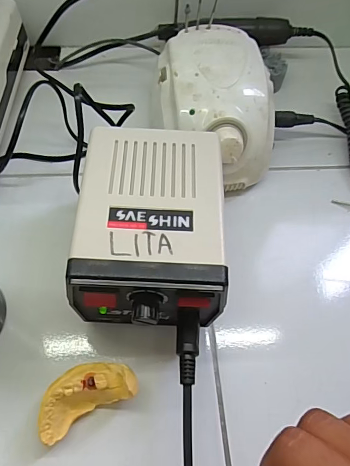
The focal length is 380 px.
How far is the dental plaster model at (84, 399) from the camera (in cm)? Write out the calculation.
Edge pixels: (38, 435), (136, 376)
True span: about 7.7 cm
Span in the image = sqrt((136 - 38)^2 + (435 - 376)^2) = 114 px
Depth = focal length * true span / span in the image = 380 * 7.7 / 114 = 25.7 cm
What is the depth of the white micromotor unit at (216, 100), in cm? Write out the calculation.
Edge pixels: (224, 24), (225, 191)
True span: about 15.4 cm
Span in the image = sqrt((225 - 224)^2 + (191 - 24)^2) = 167 px
Depth = focal length * true span / span in the image = 380 * 15.4 / 167 = 35.0 cm
